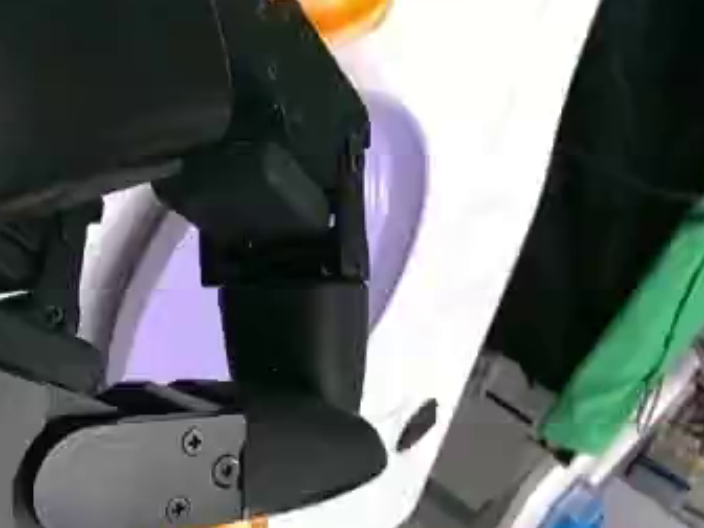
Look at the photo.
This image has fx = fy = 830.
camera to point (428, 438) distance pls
78.9 centimeters

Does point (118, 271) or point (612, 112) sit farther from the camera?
point (612, 112)

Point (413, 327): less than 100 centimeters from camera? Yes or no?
yes

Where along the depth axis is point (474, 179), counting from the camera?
54.2 centimeters

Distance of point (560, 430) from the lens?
97.4 centimeters

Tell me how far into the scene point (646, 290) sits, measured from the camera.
87.1 centimeters

